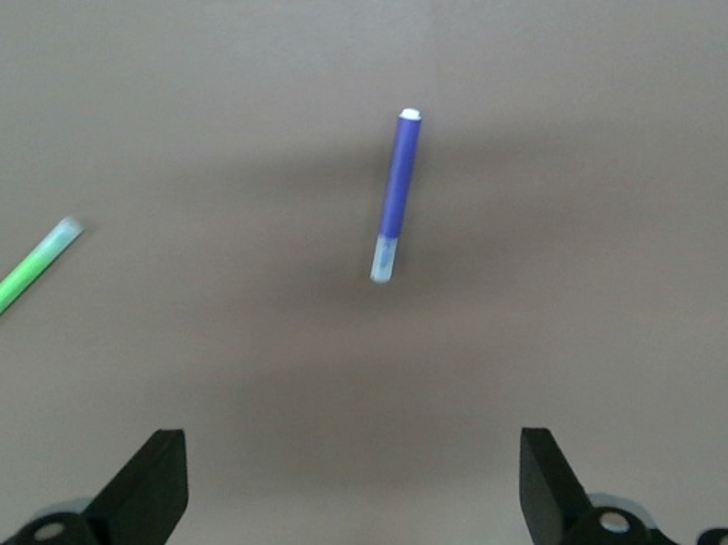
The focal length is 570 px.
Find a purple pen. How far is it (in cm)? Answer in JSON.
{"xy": [396, 196], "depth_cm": 42.1}
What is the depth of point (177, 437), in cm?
14.5
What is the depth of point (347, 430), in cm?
49.1
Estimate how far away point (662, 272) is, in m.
0.452
